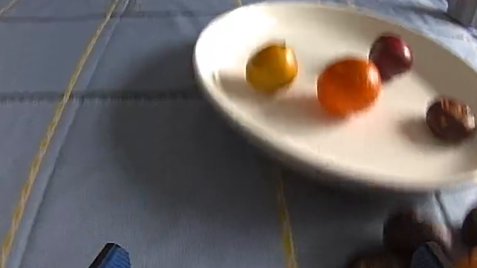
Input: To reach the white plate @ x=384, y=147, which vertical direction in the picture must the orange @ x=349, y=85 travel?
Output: down
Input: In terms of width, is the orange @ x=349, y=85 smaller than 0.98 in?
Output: No
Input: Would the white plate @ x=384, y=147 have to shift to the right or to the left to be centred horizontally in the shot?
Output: left
